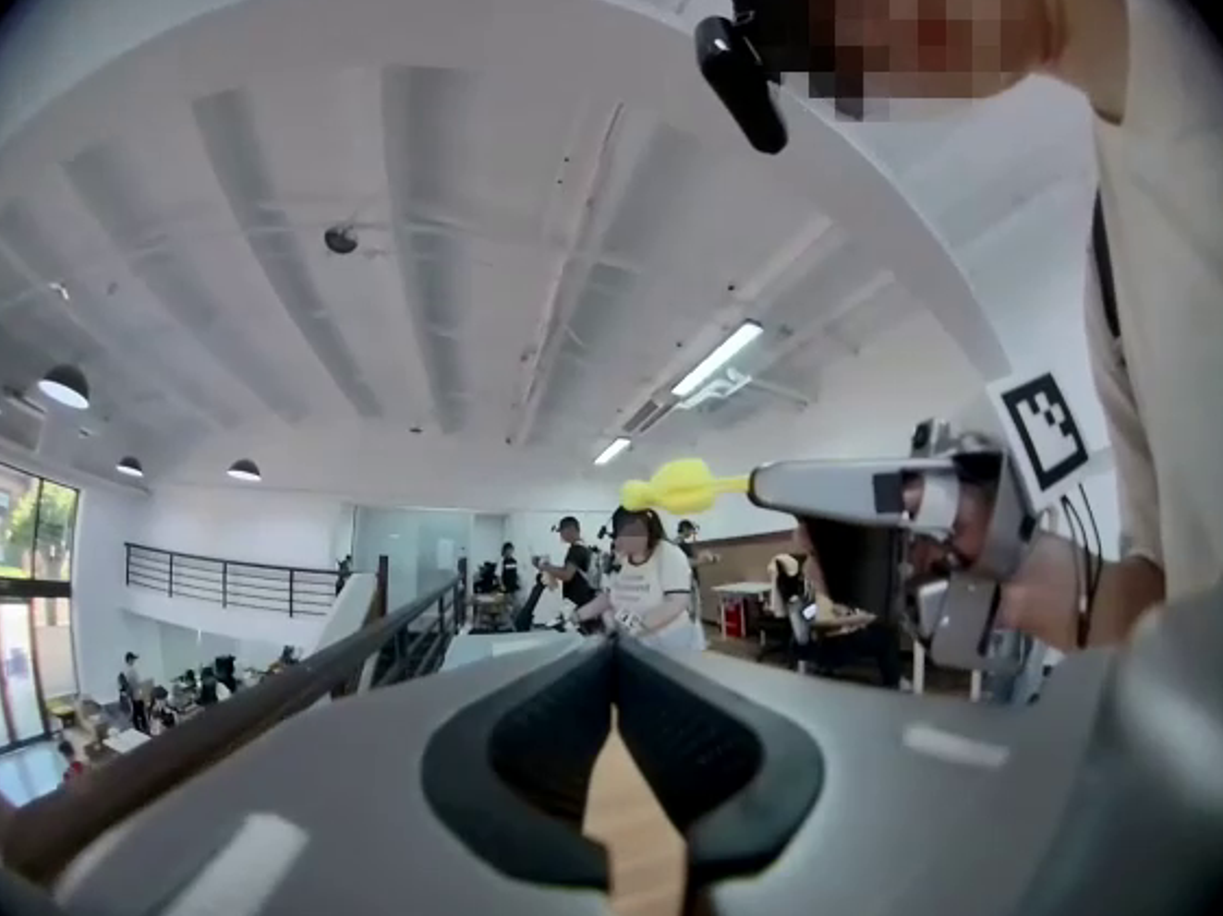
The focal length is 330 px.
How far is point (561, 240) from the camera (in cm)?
219.4
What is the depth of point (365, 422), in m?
5.201
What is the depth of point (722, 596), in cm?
460.0
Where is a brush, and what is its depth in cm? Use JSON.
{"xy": [666, 489], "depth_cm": 19.3}
